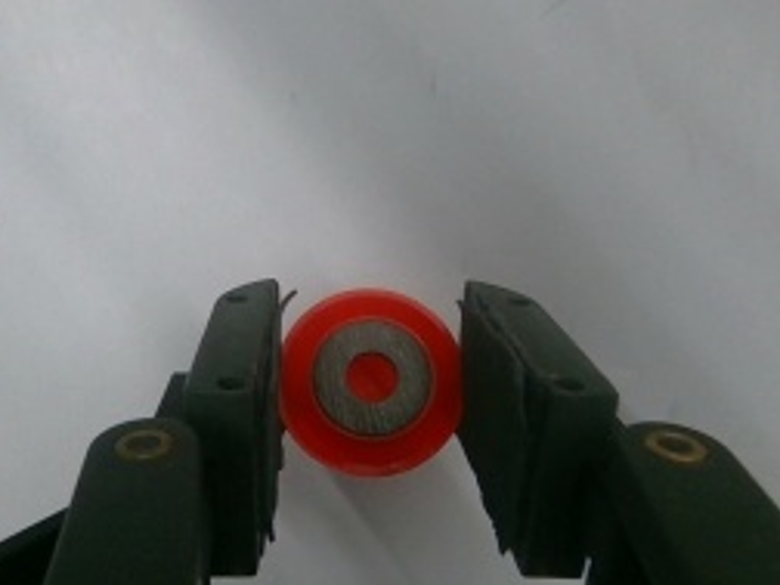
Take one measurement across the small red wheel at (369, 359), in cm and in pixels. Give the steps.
True size ≈ 2.6 cm
Endpoints: (369, 289), (369, 475)
Apparent size = 475 - 289 = 186 px
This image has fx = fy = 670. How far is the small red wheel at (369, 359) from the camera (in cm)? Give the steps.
Depth = focal length * true size / apparent size = 670 * 2.6 / 186 = 9.4 cm
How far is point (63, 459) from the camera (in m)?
0.128
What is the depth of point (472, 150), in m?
0.134
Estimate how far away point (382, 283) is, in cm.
13.1
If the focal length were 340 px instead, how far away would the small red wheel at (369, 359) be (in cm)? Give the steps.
Depth = focal length * true size / apparent size = 340 * 2.6 / 186 = 4.8 cm
